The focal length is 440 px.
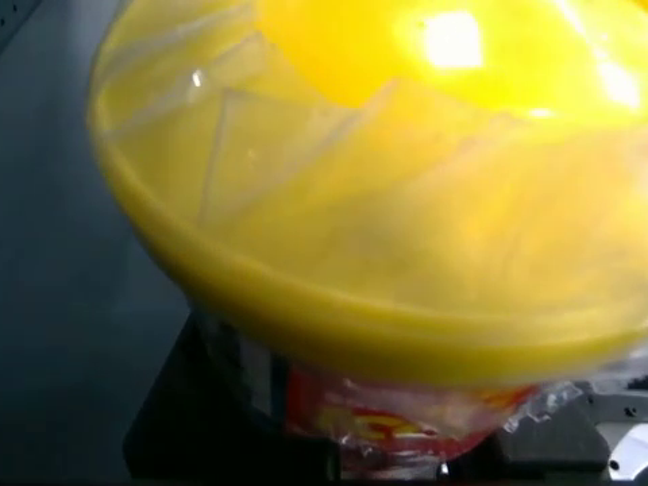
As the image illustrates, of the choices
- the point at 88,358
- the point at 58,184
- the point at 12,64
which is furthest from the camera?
the point at 12,64

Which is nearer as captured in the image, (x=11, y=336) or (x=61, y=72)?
(x=11, y=336)

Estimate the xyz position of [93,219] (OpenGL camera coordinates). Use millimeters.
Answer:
(-140, 14, -263)

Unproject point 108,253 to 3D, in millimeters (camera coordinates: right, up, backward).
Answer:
(-124, -6, -250)

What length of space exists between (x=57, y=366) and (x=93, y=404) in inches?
1.10

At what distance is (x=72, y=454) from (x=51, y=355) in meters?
0.050

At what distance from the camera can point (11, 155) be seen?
11.31 inches

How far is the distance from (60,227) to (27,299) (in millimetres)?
48

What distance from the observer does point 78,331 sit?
0.730ft

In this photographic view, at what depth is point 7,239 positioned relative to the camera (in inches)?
9.75

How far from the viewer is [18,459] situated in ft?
0.611

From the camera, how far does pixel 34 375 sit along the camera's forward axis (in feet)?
0.679

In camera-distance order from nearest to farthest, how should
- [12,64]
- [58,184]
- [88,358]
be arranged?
1. [88,358]
2. [58,184]
3. [12,64]

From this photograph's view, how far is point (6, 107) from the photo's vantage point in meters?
0.314

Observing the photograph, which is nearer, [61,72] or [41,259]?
[41,259]

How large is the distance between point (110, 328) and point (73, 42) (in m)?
0.287

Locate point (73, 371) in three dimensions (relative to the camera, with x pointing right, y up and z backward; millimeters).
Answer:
(-123, -63, -211)

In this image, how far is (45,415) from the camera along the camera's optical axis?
0.198 metres

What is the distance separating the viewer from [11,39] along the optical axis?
0.367m

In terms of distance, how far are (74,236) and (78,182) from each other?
1.79 inches

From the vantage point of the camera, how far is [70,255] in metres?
0.246

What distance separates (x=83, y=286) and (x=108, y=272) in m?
0.015

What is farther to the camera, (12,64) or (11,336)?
(12,64)
